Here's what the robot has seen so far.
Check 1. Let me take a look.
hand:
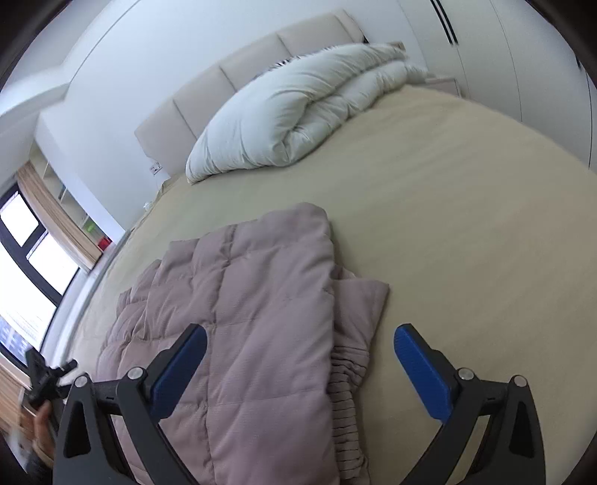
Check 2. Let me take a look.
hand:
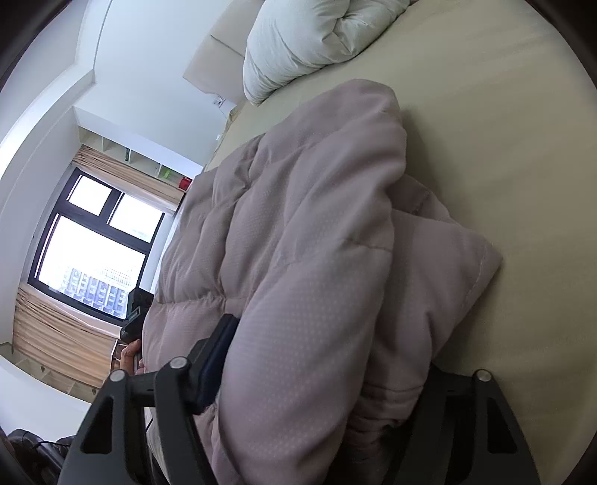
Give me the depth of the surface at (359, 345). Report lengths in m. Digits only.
0.065
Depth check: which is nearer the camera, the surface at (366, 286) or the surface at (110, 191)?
surface at (366, 286)
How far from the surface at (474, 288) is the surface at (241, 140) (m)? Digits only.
0.744
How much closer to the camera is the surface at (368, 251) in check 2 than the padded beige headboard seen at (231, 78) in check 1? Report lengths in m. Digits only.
0.957
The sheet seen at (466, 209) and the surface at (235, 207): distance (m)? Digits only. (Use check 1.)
0.428
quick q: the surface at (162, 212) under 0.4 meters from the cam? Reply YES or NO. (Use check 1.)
NO.
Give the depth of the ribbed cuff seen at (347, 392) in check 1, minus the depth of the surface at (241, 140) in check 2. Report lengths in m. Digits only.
-0.523
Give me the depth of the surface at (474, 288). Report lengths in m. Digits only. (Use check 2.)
0.075
